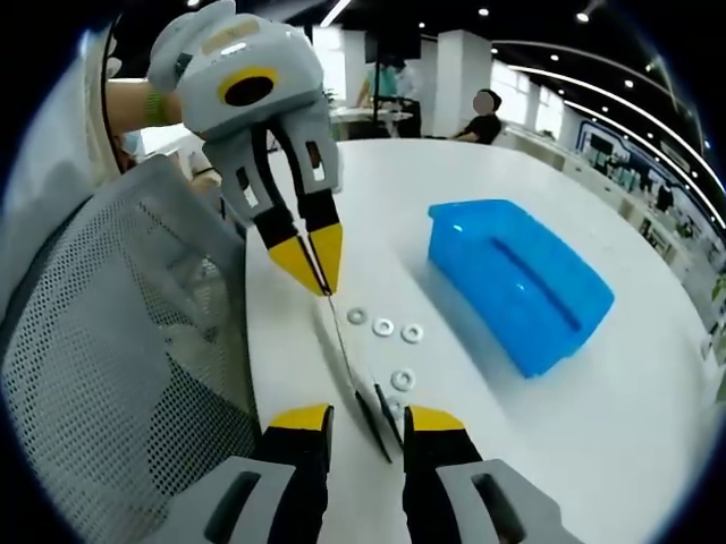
### I'm wondering how far the spot at (395, 159) is from the spot at (484, 143). Report lengths in cm. Tell me briefly.
The spot at (484, 143) and the spot at (395, 159) are 164.4cm apart.

### From where this photo was taken, how far away is the spot at (395, 159) (cm)? Answer in a sentence.
In camera coordinates, the spot at (395, 159) has a depth of 48.3cm.

### Quick one: depth of the spot at (389, 406) (cm)? Answer in a sentence.
In this image, the depth of the spot at (389, 406) is roughly 13.4cm.

### closer to camera: the spot at (496, 434) or the spot at (484, 143)? Answer in a sentence.
When the spot at (496, 434) and the spot at (484, 143) are compared by distance to the camera, the closer is the spot at (496, 434).

### In terms of depth, which comes first from the camera: the spot at (260, 109) or the spot at (563, 247)? Answer in a sentence.
Of the two, the spot at (260, 109) and the spot at (563, 247), the one nearest the camera is the spot at (260, 109).

### From where this photo was taken, how far away is the spot at (416, 240) (cm)? Tell me briefly.
The camera depth at the spot at (416, 240) is 25.2cm.

### Based on this photo, what's the distance between the spot at (260, 109) and the spot at (496, 434) (cm)? Answer in a sentence.
The estimated distance from the spot at (496, 434) to the spot at (260, 109) is 23.1cm.

### Let me check the distance from the spot at (563, 247) to the spot at (389, 406). Report lengths in cm. Answer in a sentence.
The real-world distance between the spot at (563, 247) and the spot at (389, 406) is approximately 21.4cm.

